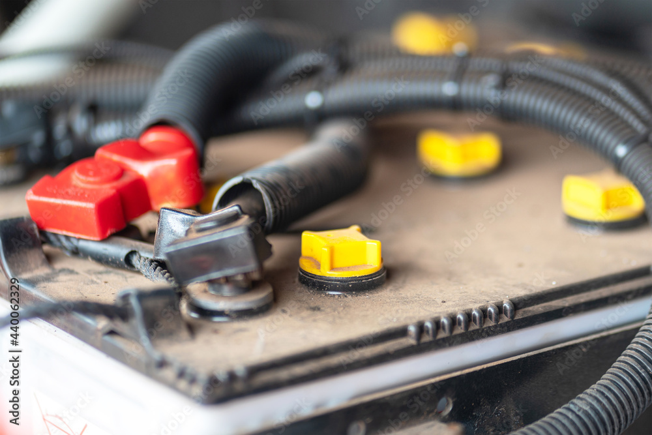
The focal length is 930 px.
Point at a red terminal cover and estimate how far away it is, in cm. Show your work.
Pixel: (118, 186)
Endpoints: (32, 216), (196, 157)
Apparent size = √((196 - 32)² + (216 - 157)²) = 174 px
Physical size ≈ 6.8 cm
Distance = focal length × physical size / apparent size = 930 × 6.8 / 174 = 36.3 cm
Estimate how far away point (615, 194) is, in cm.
38.6
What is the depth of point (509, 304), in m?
0.326
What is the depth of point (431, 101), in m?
0.447
